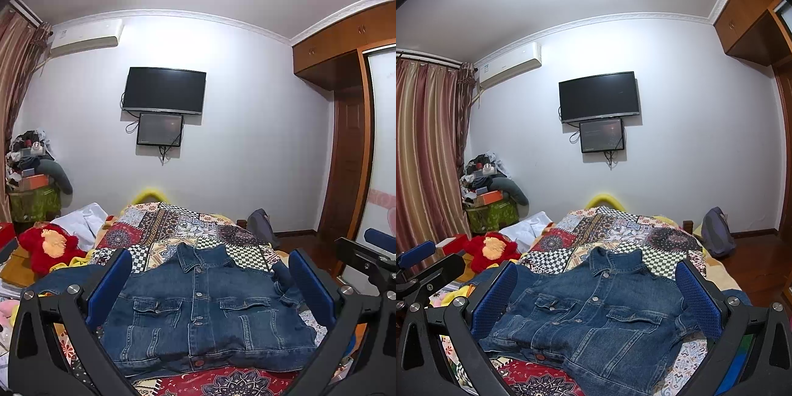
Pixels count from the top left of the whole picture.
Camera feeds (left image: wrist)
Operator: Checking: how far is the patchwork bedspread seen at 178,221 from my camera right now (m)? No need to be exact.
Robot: 0.96 meters
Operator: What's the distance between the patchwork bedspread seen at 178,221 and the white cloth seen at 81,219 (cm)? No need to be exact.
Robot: 61 centimeters
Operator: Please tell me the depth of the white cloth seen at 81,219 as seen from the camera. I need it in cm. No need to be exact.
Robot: 97 centimeters
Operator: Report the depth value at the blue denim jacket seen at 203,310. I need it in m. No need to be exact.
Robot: 0.41 meters
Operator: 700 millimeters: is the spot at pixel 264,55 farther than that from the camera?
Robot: yes
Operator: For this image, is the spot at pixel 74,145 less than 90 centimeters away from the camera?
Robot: no
